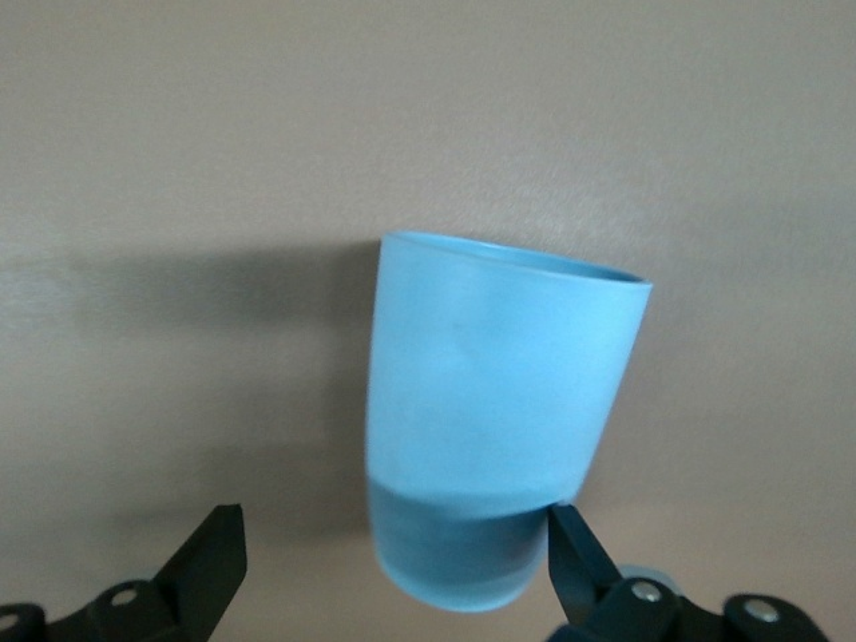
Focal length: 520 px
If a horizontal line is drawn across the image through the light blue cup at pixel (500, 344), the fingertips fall below it.
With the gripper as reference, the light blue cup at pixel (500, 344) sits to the right.
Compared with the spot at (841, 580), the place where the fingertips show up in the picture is higher.
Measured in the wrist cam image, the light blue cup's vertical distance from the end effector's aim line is 6 cm up.
